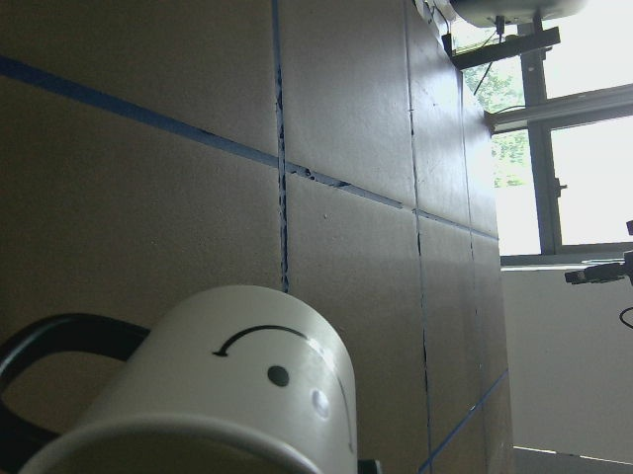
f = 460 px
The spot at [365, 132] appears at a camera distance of twenty-three inches.
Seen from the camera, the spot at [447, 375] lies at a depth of thirty-three inches.
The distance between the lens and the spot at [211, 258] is thirteen inches.
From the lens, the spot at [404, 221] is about twenty-seven inches away.
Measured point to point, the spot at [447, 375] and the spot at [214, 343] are thirty-one inches apart.
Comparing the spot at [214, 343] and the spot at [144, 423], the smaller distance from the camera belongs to the spot at [144, 423].
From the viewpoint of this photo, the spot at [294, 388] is four inches away.
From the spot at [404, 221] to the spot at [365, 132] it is seven inches.
